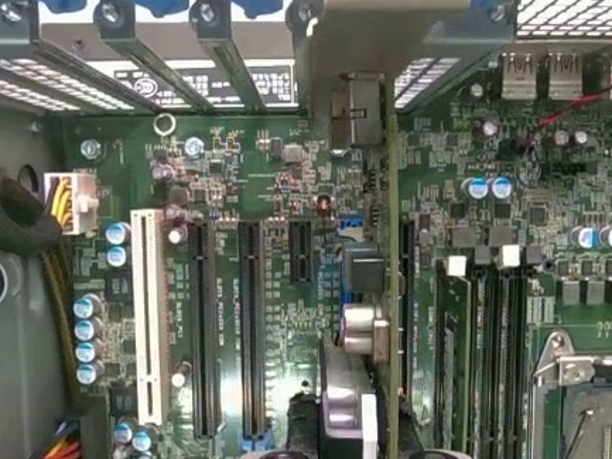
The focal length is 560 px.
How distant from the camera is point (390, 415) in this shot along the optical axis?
11.6cm

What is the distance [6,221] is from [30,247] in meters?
0.012

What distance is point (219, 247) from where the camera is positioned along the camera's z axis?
0.229 m

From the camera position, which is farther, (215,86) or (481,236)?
(481,236)

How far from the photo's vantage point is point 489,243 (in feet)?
0.738

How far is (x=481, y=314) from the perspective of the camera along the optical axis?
0.229m

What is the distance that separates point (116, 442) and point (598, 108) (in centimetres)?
24.1

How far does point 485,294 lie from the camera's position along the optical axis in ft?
0.746

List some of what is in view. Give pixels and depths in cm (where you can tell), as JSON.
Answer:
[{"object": "gpu", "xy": [389, 322]}, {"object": "motherboard", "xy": [235, 180], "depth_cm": 22.8}]

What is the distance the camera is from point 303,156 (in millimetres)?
227

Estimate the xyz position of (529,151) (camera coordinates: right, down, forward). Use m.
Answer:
(0.085, -0.029, 0.210)

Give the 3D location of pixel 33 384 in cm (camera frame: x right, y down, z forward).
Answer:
(-10.4, 5.9, 21.0)

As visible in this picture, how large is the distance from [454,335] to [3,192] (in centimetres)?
17.6

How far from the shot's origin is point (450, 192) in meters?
0.227

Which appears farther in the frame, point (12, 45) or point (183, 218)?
point (183, 218)

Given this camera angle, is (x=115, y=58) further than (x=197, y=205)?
No

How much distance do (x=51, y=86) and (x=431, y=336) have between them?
0.551ft

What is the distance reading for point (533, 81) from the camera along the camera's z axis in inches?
8.19
